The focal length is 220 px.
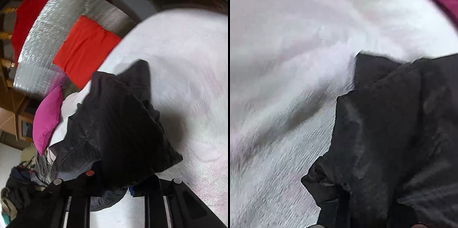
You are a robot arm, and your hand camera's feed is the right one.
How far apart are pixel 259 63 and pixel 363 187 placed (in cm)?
14.8

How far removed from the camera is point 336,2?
0.35 meters

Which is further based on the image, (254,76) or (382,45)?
(382,45)

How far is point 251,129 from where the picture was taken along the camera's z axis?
15.6cm

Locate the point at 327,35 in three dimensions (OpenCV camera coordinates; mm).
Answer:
(-21, -96, 262)

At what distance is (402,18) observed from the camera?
35.6 centimetres

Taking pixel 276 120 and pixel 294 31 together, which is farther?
pixel 294 31

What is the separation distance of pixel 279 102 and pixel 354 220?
11.7 centimetres

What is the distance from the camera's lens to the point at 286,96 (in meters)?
0.19

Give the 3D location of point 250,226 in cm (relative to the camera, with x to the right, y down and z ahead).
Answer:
(-6.2, 7.1, 12.2)

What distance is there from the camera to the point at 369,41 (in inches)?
12.30

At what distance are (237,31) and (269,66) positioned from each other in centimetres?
6.1

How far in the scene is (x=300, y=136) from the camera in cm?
17.3

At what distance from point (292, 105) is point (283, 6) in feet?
0.53

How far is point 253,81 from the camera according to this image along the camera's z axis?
0.18 metres

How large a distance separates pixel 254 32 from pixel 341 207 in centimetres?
19.6

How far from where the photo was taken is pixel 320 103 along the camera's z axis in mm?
198

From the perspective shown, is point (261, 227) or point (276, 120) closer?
point (261, 227)

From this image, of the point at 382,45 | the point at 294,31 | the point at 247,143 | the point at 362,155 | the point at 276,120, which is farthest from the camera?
the point at 382,45

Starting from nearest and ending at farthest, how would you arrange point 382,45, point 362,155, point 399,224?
1. point 399,224
2. point 362,155
3. point 382,45

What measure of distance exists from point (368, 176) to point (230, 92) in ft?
0.42

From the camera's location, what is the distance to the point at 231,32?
0.20 meters

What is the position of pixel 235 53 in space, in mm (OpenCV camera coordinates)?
(-101, -56, 186)
